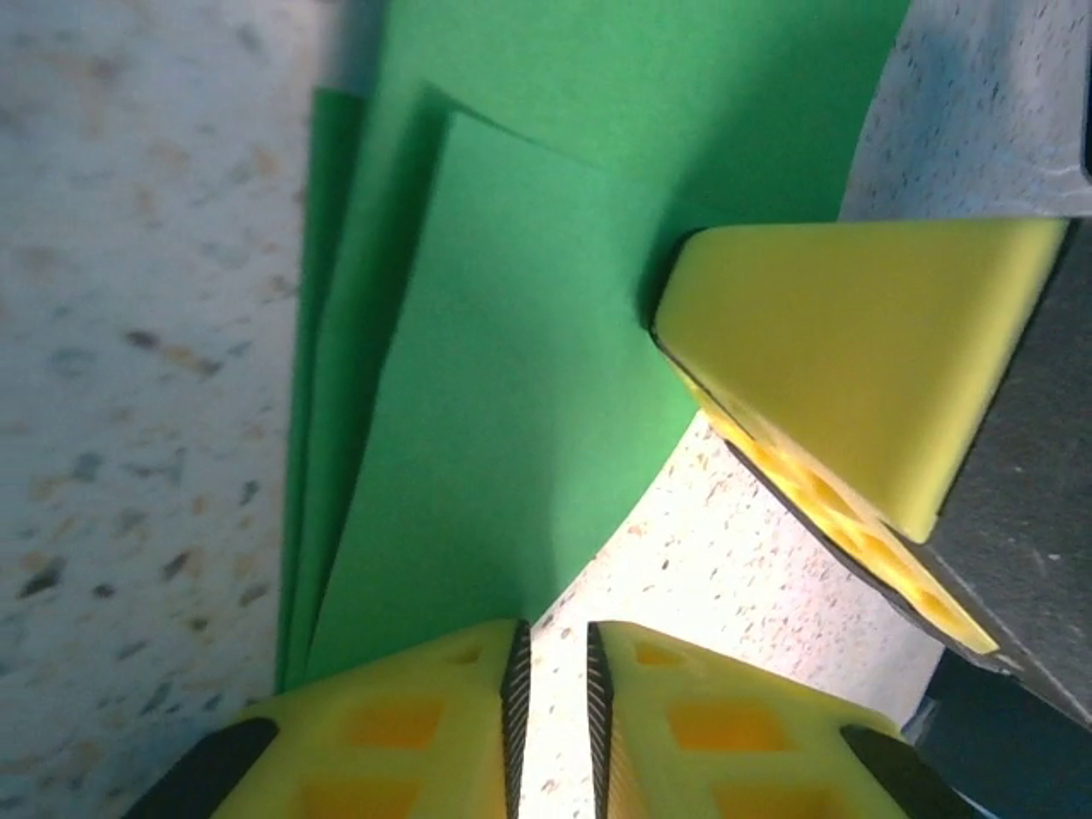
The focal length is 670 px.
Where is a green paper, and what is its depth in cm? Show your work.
Pixel: (533, 410)
Edges: (474, 624), (599, 171)
Apparent span = √((599 - 474)² + (624 - 171)²) = 470 px
Real span ≈ 5.8 cm
Depth = focal length × real span / apparent span = 670 × 5.8 / 470 = 8.3 cm
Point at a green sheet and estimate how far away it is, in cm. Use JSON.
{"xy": [729, 103], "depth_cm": 8.6}
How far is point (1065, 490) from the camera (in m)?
0.067
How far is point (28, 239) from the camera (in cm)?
4.2
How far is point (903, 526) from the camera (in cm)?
6.8
